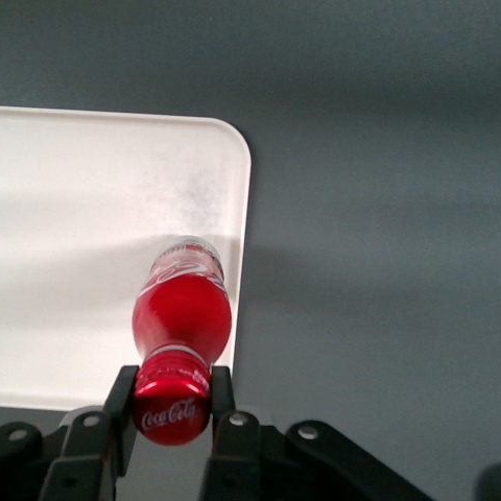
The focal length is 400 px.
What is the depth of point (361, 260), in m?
0.344
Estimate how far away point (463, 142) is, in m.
0.318
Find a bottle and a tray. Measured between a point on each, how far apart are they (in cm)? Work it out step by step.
Bottle: at (182, 315), depth ≈ 17.8 cm
Tray: at (15, 224), depth ≈ 33.9 cm
Difference across the image ≈ 15.5 cm
Depth difference = 33.9 - 17.8 = 16.1 cm
Distance = sqrt(difference across the image^2 + depth difference^2) = sqrt(15.5^2 + 16.1^2) = 22.3 cm
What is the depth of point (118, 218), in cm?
33.6
